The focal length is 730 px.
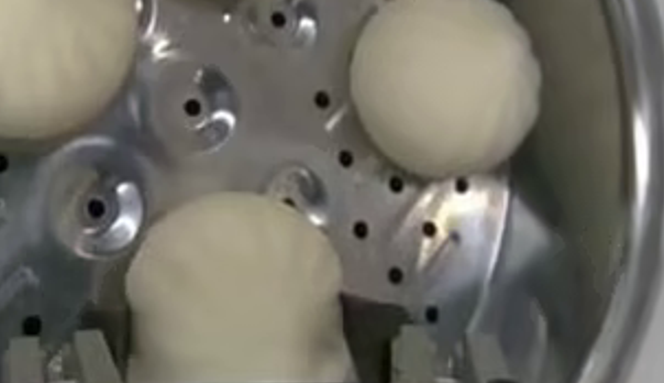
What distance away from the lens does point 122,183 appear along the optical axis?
0.247 metres

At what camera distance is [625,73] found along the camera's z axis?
0.275 meters

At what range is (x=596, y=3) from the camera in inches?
10.97

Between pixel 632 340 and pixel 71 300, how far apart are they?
17.9 centimetres

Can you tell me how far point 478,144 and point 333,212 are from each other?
5.9cm

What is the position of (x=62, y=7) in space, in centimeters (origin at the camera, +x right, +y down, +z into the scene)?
(-8.0, -5.4, 20.3)

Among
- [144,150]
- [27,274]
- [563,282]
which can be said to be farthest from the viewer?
[563,282]

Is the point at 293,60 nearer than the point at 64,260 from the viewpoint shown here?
No

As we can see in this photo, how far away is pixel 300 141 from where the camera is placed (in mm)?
280

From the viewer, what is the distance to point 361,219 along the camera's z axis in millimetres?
289

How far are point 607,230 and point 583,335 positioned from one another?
0.041 m

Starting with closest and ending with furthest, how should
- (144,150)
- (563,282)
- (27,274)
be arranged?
(27,274)
(144,150)
(563,282)

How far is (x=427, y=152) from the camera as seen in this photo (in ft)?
0.911

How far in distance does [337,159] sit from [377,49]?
0.146 feet

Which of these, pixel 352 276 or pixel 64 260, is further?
pixel 352 276

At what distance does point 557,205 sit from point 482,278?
1.59 inches

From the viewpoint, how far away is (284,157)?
277 millimetres

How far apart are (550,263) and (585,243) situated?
0.053 feet

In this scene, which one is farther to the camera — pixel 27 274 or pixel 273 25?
pixel 273 25

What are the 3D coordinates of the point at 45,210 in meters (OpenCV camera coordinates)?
(-0.097, 0.007, 0.233)

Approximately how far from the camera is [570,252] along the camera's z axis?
28.3 cm

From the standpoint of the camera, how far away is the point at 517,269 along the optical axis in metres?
0.300

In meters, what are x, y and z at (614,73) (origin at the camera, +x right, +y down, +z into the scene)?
(0.099, -0.043, 0.277)
